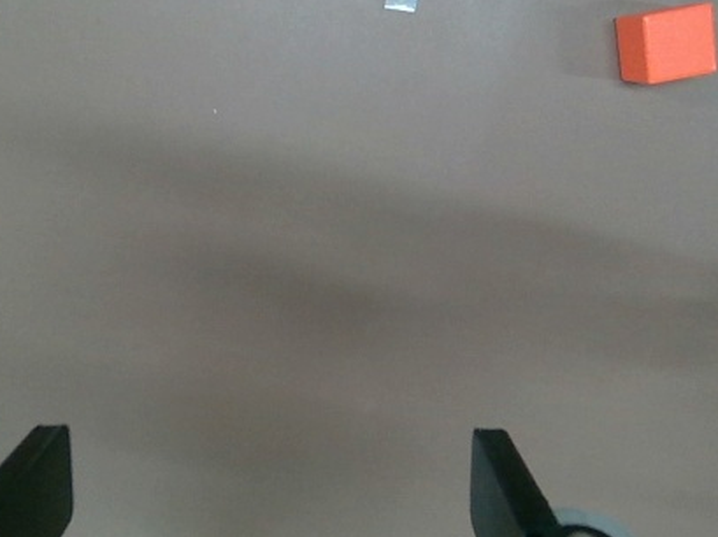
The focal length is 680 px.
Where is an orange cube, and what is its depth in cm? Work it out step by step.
Location: (667, 46)
Endpoints: (662, 9), (673, 80)
Span in pixels = sqrt((673 - 662)^2 + (80 - 9)^2) = 72 px
Actual span: about 5.1 cm
Depth = focal length * actual span / span in pixels = 680 * 5.1 / 72 = 48.2 cm
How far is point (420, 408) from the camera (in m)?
0.591
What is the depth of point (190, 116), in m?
0.541
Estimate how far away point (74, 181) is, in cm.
55.3
